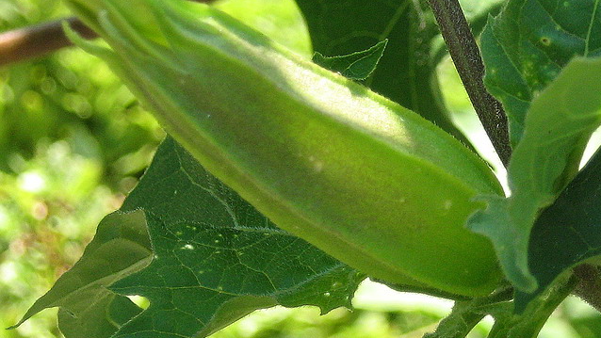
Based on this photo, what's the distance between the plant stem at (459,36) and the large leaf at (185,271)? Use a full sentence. The direct distance between the plant stem at (459,36) and the large leaf at (185,271) works out to 34 millimetres.
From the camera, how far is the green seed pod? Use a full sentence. As far as I can tell, the green seed pod is 110 millimetres from the camera.
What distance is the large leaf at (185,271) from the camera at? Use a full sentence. In camera coordinates, the large leaf at (185,271) has a depth of 135 millimetres.
